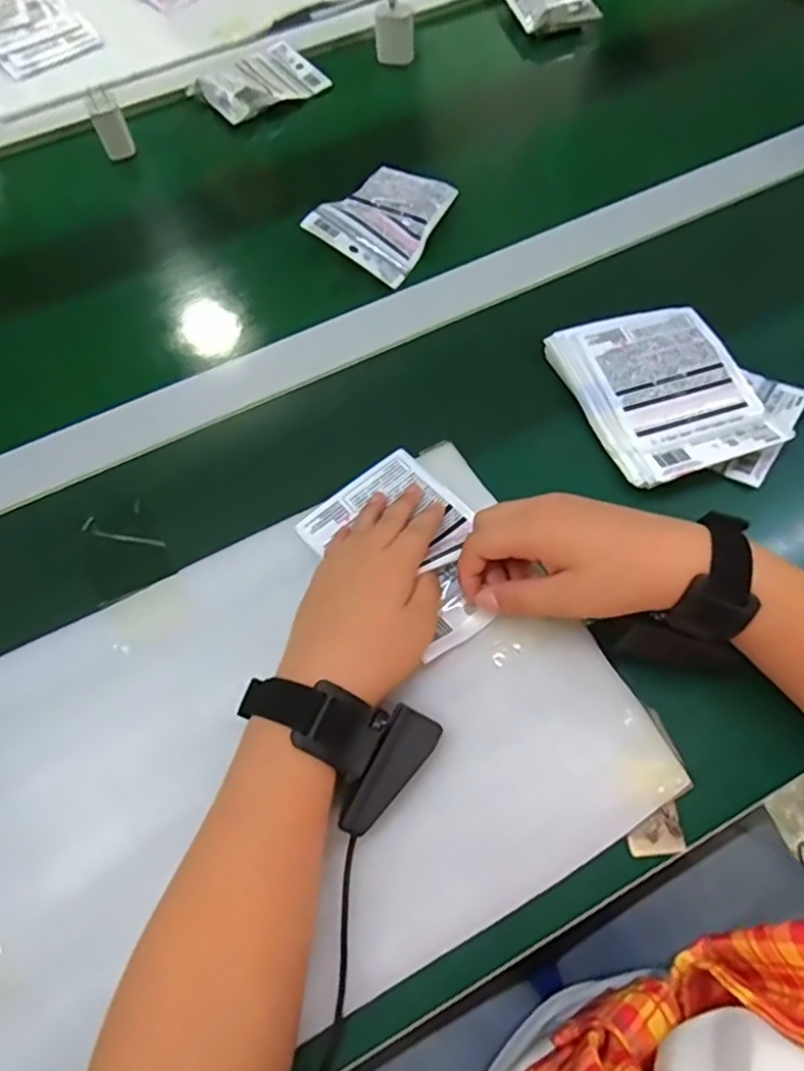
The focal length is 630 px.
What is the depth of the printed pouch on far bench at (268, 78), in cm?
69.4
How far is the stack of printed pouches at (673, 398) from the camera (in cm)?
46.5
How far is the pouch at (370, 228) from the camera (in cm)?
57.3
